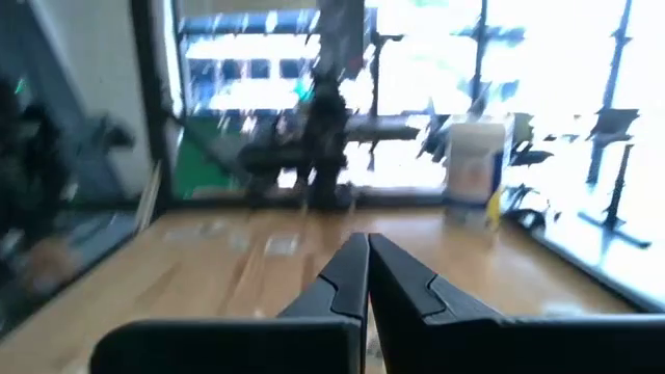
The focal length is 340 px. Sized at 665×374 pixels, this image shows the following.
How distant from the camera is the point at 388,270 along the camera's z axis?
7.8 centimetres

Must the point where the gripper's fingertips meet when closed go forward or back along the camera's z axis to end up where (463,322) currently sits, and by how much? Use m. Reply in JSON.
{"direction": "back", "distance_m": 0.066}

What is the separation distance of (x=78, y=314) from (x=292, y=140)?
39.1cm

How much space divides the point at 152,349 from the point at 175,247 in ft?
1.953

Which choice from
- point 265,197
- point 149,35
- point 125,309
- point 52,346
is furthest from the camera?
point 265,197

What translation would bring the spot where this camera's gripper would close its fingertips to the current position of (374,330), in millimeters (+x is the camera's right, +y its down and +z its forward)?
(31, 140, 265)

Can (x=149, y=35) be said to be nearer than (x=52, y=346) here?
No

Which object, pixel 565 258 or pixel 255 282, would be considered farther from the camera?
pixel 565 258

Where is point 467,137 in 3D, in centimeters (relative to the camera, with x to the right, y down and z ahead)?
(23.3, -9.1, 60.3)

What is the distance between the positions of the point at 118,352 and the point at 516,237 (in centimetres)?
68.7

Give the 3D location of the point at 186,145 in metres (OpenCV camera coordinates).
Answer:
(-0.319, -0.090, 0.713)

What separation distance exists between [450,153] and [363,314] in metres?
0.620

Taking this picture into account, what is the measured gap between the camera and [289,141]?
0.610 m

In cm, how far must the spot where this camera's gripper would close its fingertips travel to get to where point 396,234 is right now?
53.2

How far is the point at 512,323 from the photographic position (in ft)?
0.115

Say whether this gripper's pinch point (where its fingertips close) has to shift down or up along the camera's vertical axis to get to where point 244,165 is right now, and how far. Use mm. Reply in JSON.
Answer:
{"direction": "up", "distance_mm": 70}

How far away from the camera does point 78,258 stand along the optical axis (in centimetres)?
53.3

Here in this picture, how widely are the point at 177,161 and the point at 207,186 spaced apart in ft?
0.275

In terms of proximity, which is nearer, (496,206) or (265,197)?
(496,206)

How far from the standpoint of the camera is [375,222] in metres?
0.686

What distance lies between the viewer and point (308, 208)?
764 millimetres

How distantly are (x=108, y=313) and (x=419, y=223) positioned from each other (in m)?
0.527

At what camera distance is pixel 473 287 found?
1.502 ft

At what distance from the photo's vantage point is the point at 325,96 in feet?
1.957

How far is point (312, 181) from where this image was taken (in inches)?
29.70

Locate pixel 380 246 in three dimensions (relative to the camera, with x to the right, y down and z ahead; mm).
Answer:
(12, 16, 92)

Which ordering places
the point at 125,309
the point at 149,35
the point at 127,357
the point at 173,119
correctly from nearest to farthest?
the point at 127,357 → the point at 125,309 → the point at 149,35 → the point at 173,119
